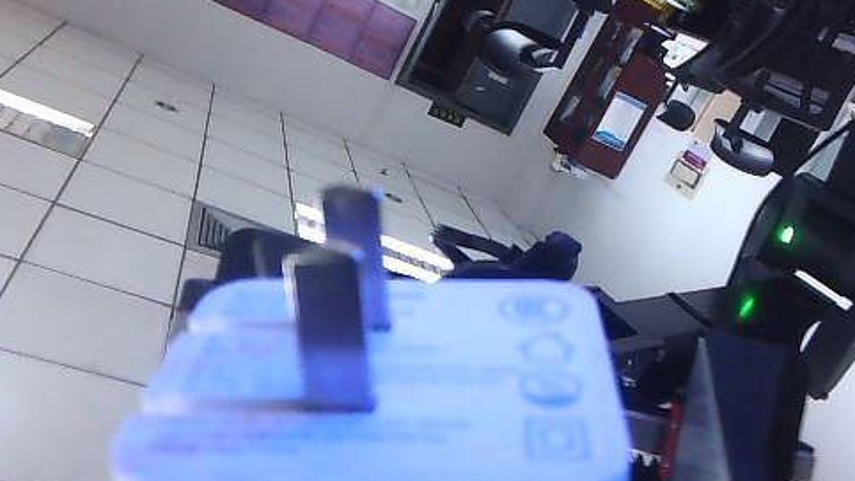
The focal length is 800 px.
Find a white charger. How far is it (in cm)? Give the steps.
Pixel: (382, 451)
Edges: (146, 387), (616, 387)
Span in pixels = 616 - 146 = 470 px
Physical span: about 4.6 cm
Depth = focal length * physical span / span in pixels = 800 * 4.6 / 470 = 7.8 cm
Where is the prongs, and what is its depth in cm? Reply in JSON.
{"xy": [329, 316], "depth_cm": 7.8}
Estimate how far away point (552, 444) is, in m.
0.074
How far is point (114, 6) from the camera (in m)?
5.865
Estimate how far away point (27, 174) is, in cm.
361.6
